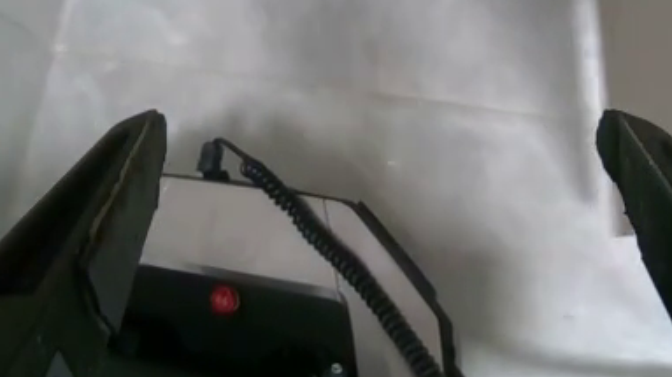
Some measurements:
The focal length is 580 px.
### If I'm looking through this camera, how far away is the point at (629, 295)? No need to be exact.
0.74 meters

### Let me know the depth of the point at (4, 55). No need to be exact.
0.88 meters

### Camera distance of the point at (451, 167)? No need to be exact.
0.81 meters

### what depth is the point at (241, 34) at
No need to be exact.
0.91 meters

